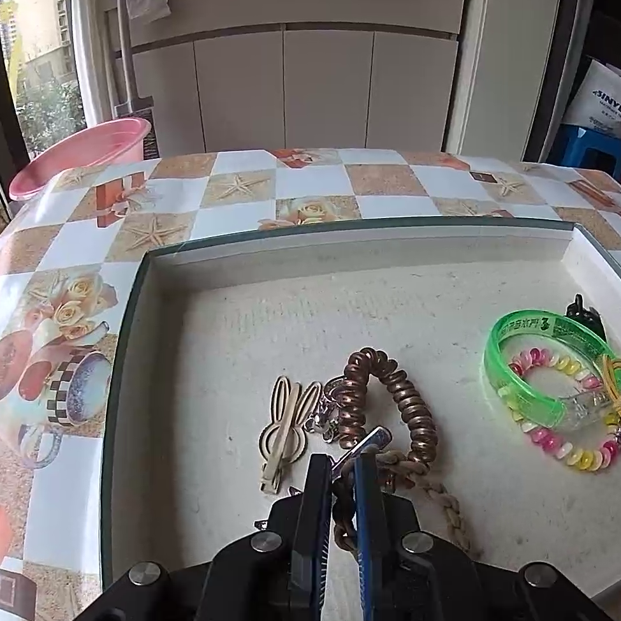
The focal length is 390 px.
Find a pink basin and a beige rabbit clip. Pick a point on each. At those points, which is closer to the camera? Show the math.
Pink basin: pixel (115, 142), depth ~ 79.4 cm
Beige rabbit clip: pixel (281, 441), depth ~ 15.7 cm
Comparison: 15.7 < 79.4
Closer to the camera: beige rabbit clip
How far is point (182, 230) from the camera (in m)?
0.262
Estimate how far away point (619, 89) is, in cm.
89.3
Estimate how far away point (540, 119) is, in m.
1.059
